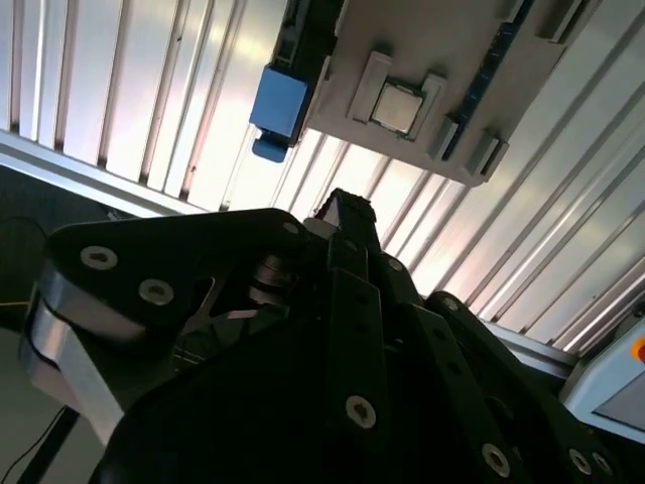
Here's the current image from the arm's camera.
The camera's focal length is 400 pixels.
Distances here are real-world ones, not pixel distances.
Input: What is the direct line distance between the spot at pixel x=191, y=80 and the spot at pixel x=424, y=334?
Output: 31.3 cm
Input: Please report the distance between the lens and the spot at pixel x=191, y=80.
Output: 33.2 cm
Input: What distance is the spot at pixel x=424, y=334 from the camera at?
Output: 9.5 cm
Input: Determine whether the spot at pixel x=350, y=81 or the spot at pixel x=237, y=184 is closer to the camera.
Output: The spot at pixel x=350, y=81
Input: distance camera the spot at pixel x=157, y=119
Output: 35.2 cm
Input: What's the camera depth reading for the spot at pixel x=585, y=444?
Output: 8.8 cm
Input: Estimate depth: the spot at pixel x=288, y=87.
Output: 17.8 cm
